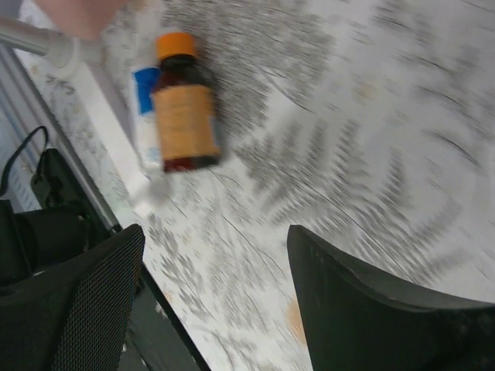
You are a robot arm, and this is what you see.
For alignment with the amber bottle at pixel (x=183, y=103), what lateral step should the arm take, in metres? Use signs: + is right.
-0.022
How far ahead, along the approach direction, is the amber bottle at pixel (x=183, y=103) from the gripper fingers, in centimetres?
10.9
